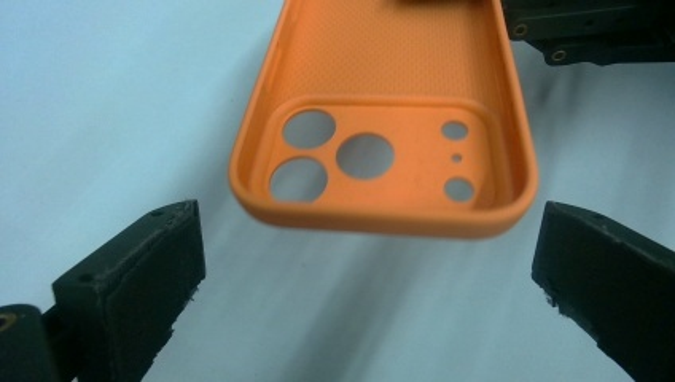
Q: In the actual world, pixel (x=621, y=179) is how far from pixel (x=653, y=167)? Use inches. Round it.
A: 1 in
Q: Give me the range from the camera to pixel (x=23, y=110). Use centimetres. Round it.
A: 19 cm
